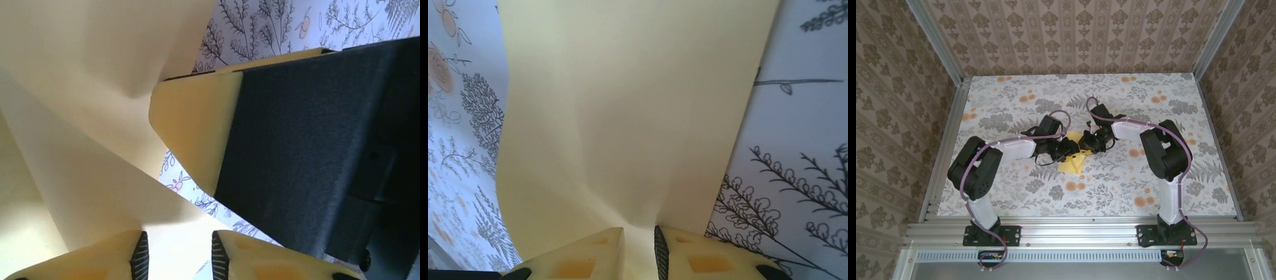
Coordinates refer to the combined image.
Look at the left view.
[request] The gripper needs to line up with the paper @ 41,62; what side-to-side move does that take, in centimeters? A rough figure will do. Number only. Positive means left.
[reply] +4
